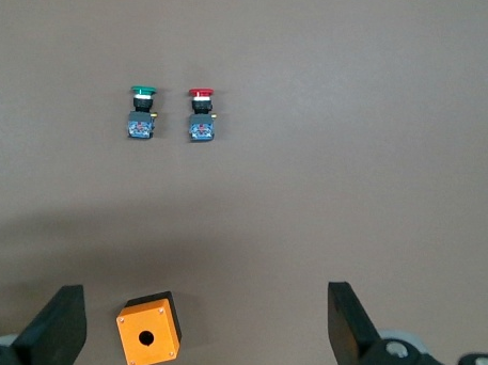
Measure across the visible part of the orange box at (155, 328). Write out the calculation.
True span ≈ 8.3 cm
Endpoints: (121, 337), (178, 323)
Apparent span = √((178 - 121)² + (337 - 323)²) = 59 px
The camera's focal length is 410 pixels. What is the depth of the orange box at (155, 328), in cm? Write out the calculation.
Depth = focal length × true span / apparent span = 410 × 8.3 / 59 = 57.7 cm
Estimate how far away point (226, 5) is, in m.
0.644
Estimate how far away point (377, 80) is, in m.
0.644
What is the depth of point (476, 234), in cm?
64.8
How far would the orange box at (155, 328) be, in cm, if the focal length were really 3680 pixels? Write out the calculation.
Depth = focal length × true span / apparent span = 3680 × 8.3 / 59 = 517.7 cm
